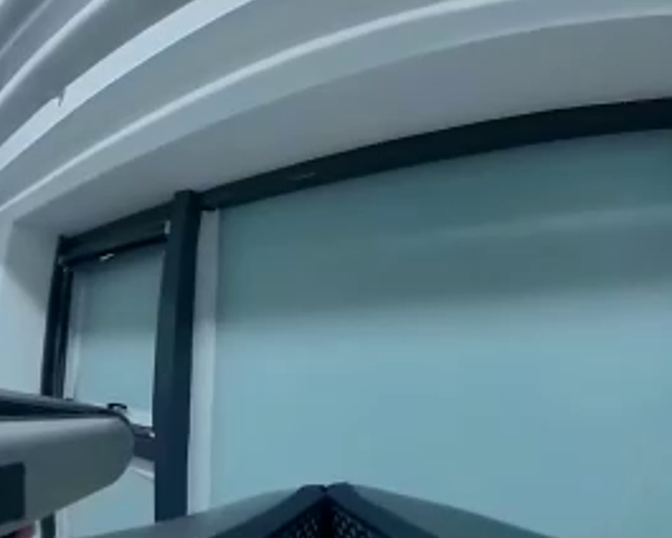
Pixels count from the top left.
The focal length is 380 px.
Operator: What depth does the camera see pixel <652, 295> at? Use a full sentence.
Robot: The range from the camera to pixel <652, 295> is 29.3in.
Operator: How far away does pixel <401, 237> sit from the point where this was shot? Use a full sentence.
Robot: Pixel <401, 237> sits 41.1in from the camera.
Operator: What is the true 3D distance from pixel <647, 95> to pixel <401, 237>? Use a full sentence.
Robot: Pixel <647, 95> and pixel <401, 237> are 29.4in apart.
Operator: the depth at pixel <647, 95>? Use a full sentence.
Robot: The distance between the lens and pixel <647, 95> is 30.4in.
